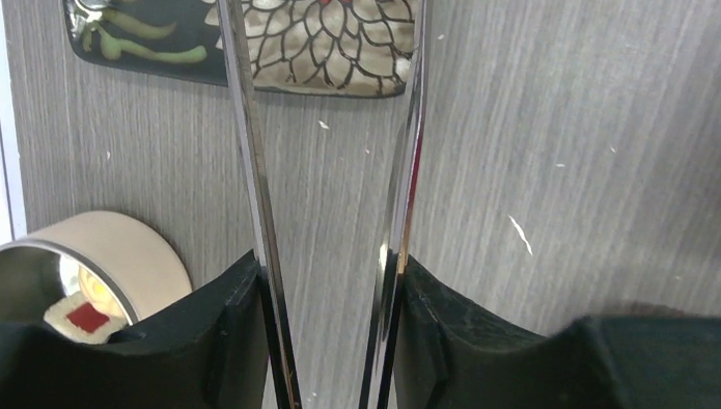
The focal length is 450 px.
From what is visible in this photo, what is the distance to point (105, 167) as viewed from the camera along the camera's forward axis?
0.929 ft

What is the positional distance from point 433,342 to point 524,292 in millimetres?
202

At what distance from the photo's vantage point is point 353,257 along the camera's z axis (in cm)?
27.1

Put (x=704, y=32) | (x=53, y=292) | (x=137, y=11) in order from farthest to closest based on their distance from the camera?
(x=53, y=292) > (x=137, y=11) > (x=704, y=32)

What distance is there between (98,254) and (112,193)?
0.06m

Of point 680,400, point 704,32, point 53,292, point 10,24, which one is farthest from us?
point 53,292

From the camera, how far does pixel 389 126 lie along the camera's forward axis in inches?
9.54

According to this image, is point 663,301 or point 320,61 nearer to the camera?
point 320,61

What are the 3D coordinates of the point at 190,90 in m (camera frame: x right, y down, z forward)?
(-0.100, -0.066, 0.256)

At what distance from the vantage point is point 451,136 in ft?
0.78

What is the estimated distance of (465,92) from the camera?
9.07 inches

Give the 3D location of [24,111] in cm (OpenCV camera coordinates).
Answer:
(-22.2, -6.1, 28.1)

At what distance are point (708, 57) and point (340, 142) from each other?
0.576 feet

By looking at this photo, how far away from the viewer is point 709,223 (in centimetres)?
22.9

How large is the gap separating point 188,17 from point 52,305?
0.706 feet

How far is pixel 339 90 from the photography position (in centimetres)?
21.4

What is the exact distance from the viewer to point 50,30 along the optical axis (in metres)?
0.26

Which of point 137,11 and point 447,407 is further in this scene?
point 137,11

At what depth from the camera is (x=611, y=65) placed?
21.5 centimetres

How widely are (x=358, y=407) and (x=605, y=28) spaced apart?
0.869ft

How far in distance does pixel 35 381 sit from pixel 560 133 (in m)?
0.24

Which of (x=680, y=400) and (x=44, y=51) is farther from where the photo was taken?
(x=44, y=51)

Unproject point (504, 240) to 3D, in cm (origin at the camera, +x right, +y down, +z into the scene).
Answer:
(7.9, 2.0, 25.1)
